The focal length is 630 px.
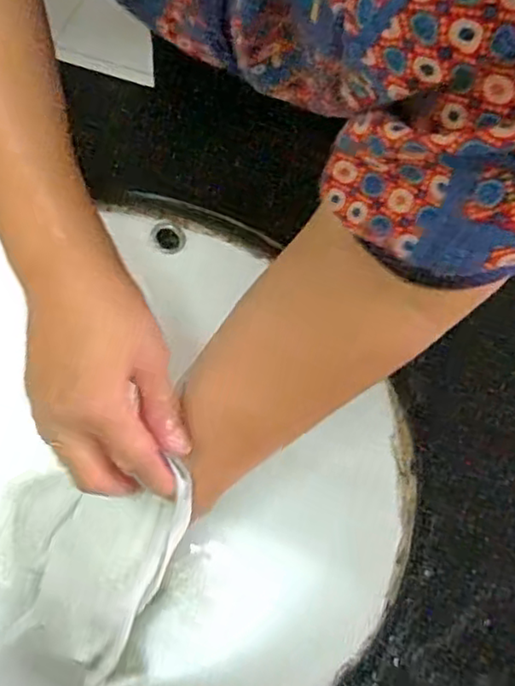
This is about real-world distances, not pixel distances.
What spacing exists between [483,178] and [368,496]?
30.4 cm

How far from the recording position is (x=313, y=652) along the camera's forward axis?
1.514ft

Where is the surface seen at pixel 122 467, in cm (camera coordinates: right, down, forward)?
(-7.0, 6.2, 31.5)

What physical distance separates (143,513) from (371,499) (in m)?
0.18

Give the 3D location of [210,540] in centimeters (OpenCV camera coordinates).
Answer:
(-4.2, 16.3, 52.6)

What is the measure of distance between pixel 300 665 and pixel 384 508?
0.414ft

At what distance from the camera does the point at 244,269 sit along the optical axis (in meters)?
0.50

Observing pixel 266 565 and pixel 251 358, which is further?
pixel 266 565

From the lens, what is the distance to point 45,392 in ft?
1.02

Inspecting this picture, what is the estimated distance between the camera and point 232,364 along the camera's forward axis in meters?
0.34

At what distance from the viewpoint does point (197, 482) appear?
0.35 metres

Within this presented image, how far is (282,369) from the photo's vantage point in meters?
0.32

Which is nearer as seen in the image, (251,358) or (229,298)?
(251,358)

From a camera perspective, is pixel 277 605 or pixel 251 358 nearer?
pixel 251 358

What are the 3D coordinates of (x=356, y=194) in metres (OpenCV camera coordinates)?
(0.038, -0.060, 0.263)

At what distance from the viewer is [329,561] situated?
0.48 meters

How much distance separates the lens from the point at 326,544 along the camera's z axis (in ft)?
1.61

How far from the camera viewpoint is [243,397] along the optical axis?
334 mm

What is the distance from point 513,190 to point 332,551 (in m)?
0.33

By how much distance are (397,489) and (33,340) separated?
275 mm

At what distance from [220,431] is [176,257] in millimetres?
209
